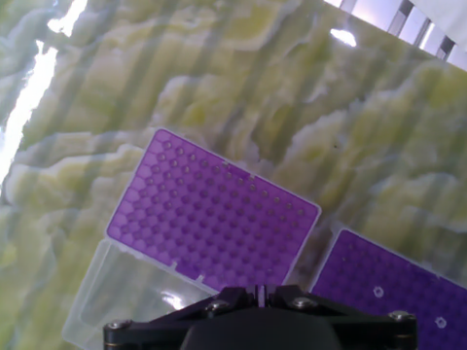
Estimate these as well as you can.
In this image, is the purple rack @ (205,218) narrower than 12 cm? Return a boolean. true
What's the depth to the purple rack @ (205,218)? 28.7 cm
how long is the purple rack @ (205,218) 11.9 cm
